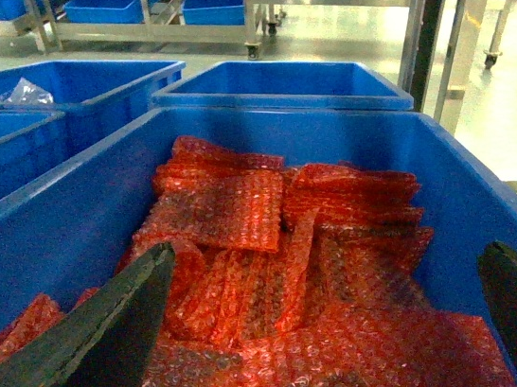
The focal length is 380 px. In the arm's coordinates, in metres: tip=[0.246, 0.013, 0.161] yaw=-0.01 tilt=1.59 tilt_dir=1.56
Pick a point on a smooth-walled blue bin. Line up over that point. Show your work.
Smooth-walled blue bin: pixel (66, 218)
Where the gripper would land: below the image
Gap right in the image ~ -0.185 m
Gap up in the image ~ 0.158 m
Image right, in the arm's axes = (cos(yaw), sin(yaw)) = (cos(-0.01), sin(-0.01)) = (1.000, -0.010)
Image up, in the arm's axes = (-sin(yaw), cos(yaw)) = (0.010, 1.000)
Move = gap right * image right + gap up * image up = -0.185 * (1.000, -0.010) + 0.158 * (0.010, 1.000) = (-0.183, 0.160) m
Target = tip + move = (0.246, 0.013) + (-0.183, 0.160) = (0.063, 0.173) m
Length of the move = sqrt((-0.183)**2 + 0.160**2) = 0.243 m
Lined up already (within 0.02 m)? 0.243 >= 0.02, so no
